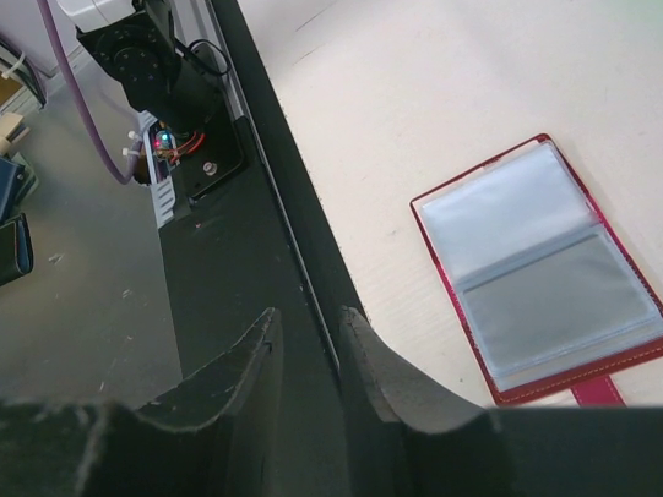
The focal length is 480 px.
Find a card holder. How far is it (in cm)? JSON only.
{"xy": [556, 309], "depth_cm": 27.6}
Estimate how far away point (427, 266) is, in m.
0.336
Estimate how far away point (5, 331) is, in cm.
55.2
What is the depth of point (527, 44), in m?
0.355
